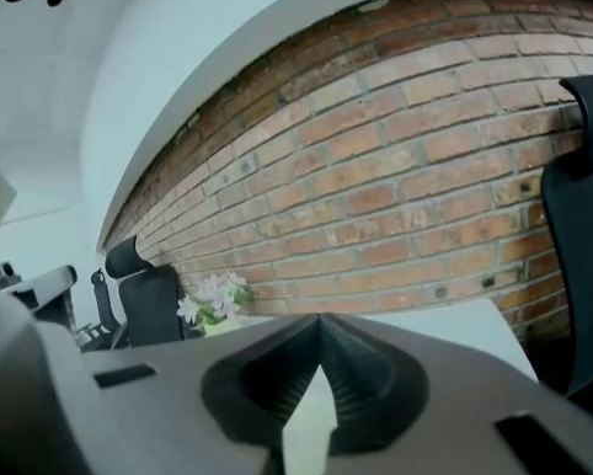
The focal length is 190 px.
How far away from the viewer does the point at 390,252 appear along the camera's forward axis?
36.3 cm

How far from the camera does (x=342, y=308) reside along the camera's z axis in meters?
0.457

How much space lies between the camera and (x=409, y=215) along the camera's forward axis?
0.325 metres

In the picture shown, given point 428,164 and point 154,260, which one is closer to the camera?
point 428,164

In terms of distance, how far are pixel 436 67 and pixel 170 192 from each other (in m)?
0.944

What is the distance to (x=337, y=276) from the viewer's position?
438 mm

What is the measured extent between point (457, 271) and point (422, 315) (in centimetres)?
12.8

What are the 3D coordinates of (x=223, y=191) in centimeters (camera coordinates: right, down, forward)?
(-22.5, -13.7, 54.1)

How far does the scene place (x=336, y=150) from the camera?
1.169ft

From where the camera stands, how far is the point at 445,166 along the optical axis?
26.5 centimetres

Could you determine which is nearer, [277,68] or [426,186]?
[426,186]

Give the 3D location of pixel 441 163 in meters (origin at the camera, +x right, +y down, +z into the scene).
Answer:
(0.269, -0.136, 0.268)

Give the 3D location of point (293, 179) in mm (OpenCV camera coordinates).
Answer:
(-9, -137, 421)

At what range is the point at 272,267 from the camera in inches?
20.74

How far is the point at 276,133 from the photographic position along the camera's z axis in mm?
408

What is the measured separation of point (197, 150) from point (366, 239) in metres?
0.593

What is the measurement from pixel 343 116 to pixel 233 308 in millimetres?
548

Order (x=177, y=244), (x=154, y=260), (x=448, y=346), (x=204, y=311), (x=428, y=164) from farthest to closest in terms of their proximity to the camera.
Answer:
(x=154, y=260) > (x=177, y=244) > (x=204, y=311) > (x=428, y=164) > (x=448, y=346)

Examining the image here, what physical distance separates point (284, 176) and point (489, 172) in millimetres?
438

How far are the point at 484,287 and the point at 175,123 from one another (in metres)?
0.945

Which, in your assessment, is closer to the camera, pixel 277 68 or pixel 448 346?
pixel 448 346

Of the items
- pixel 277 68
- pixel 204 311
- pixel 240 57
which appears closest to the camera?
pixel 240 57

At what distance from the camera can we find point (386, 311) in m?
0.402
